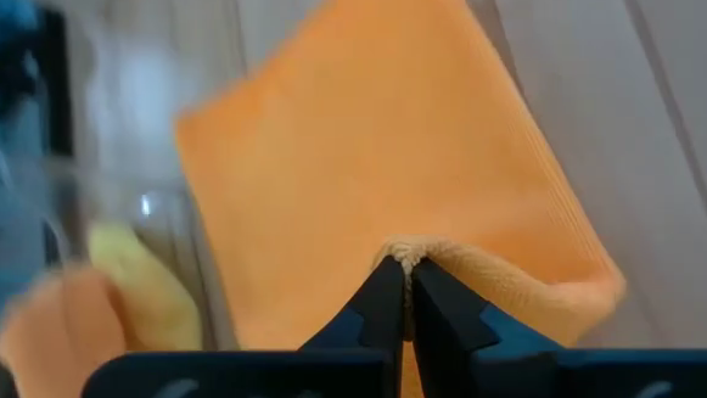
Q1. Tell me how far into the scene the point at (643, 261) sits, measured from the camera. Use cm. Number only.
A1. 13.8

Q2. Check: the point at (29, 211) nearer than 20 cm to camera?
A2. no

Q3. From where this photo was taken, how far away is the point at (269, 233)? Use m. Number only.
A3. 0.234

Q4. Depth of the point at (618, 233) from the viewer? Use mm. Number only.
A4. 143

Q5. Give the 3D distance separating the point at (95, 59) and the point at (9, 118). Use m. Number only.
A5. 0.148

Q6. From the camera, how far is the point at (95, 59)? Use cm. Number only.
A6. 38.1

